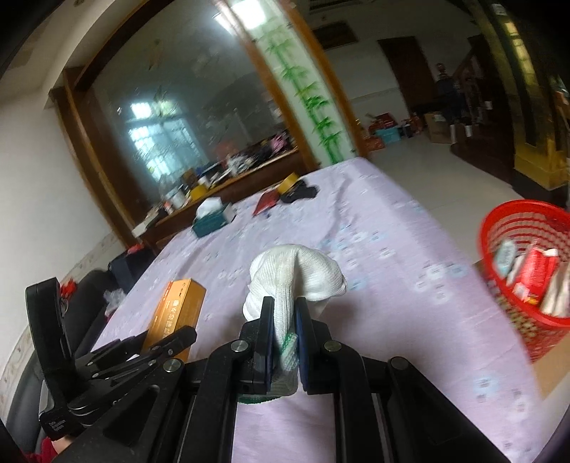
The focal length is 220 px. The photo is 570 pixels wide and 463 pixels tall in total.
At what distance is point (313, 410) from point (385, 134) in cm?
427.3

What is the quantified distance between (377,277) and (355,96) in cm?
446.0

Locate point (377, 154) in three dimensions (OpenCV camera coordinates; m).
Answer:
(1.588, -1.520, 3.138)

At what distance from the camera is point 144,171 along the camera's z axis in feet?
4.184

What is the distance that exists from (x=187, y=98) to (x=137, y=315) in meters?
1.143

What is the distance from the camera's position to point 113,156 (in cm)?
115.6

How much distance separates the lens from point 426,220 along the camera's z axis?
0.278 m

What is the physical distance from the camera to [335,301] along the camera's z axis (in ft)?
0.828

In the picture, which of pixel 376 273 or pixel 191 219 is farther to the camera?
pixel 191 219

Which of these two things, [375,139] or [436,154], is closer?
[436,154]

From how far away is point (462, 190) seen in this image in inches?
56.14

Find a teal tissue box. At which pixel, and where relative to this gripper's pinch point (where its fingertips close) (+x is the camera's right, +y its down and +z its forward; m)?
[210, 221], offset (-0.238, -0.121, 0.580)

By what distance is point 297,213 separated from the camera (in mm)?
530

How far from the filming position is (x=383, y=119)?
10.829ft

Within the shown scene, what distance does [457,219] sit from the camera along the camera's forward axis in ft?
4.001

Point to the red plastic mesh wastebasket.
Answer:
[524,228]

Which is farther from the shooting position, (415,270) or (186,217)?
(186,217)

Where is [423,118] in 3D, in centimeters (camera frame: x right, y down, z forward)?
(280.0, -252.4, 306.5)

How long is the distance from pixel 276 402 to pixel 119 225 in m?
1.778
